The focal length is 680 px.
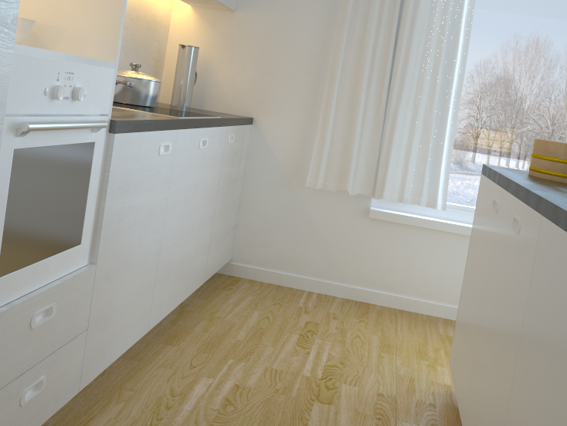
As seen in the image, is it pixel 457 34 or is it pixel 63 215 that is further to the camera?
pixel 457 34

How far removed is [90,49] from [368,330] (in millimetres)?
2128

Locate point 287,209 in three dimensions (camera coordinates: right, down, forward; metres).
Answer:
(0.02, -0.02, 4.04)

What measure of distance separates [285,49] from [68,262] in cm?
232

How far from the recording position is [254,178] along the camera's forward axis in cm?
405

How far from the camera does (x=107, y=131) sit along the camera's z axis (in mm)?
2039

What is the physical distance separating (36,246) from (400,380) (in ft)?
5.75

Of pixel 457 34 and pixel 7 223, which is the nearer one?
pixel 7 223

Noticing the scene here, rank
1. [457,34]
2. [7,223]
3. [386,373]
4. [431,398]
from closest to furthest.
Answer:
[7,223]
[431,398]
[386,373]
[457,34]

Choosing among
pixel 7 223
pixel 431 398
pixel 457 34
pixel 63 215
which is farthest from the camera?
pixel 457 34

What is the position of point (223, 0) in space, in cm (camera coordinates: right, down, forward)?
(-33, -115, 363)

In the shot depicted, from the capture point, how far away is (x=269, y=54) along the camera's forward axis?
3927 mm

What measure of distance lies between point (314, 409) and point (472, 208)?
1833mm

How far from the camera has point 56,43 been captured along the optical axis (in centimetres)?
202

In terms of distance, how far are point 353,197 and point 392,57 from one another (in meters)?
0.83

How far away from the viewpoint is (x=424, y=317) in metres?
3.93

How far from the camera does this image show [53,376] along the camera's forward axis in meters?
1.98

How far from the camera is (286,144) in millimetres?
3984

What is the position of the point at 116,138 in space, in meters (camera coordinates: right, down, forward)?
(-0.51, -0.23, 2.06)

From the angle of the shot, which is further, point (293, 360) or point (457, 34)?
point (457, 34)

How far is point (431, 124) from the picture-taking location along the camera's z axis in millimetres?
3730

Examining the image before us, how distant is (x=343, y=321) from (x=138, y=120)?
6.00 ft

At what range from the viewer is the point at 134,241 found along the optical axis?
7.88ft
